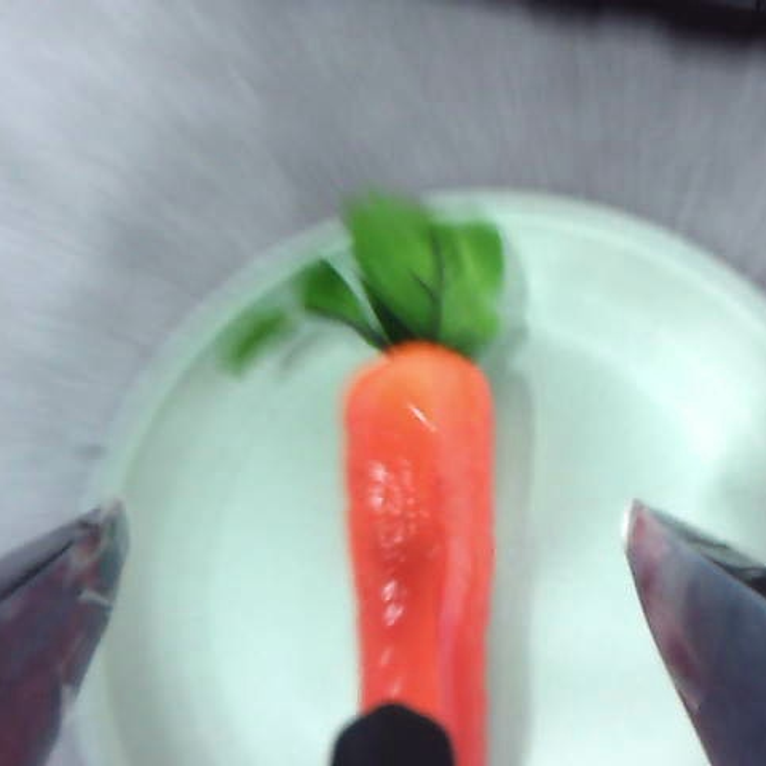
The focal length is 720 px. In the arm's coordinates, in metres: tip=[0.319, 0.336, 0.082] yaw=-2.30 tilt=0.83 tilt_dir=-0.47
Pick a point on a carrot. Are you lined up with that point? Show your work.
Carrot: at (415, 509)
Spot straight below the gripper: (422, 556)
Gap right in the picture ≈ -0.001 m
Gap up in the picture ≈ 0.010 m
Picture right, in the arm's axes = (cos(yaw), sin(yaw)) = (cos(-2.30), sin(-2.30)) = (-0.666, -0.746)
Picture up, in the arm's axes = (-sin(yaw), cos(yaw)) = (0.746, -0.666)
Move = gap right · picture right + gap up · picture up = -0.001 · (-0.666, -0.746) + 0.010 · (0.746, -0.666) = (0.008, -0.006) m
Target = tip + move = (0.319, 0.336) + (0.008, -0.006) = (0.327, 0.330) m
Distance to move = √(0.008² + (-0.006)²) = 0.010 m
Lined up (within 0.02 m)? 0.010 < 0.02, so yes
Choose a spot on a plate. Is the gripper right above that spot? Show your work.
Plate: at (658, 415)
Spot straight below the gripper: (422, 556)
Gap right in the picture ≈ 0.058 m
Gap up in the picture ≈ 0.039 m
Picture right, in the arm's axes = (cos(yaw), sin(yaw)) = (cos(-2.30), sin(-2.30)) = (-0.666, -0.746)
Picture up, in the arm's axes = (-sin(yaw), cos(yaw)) = (0.746, -0.666)
Move = gap right · picture right + gap up · picture up = 0.058 · (-0.666, -0.746) + 0.039 · (0.746, -0.666) = (-0.010, -0.069) m
Target = tip + move = (0.319, 0.336) + (-0.010, -0.069) = (0.309, 0.267) m
Distance to move = √((-0.010)² + (-0.069)²) = 0.070 m
Lined up (within 0.02 m)? 0.070 ≥ 0.02, so no
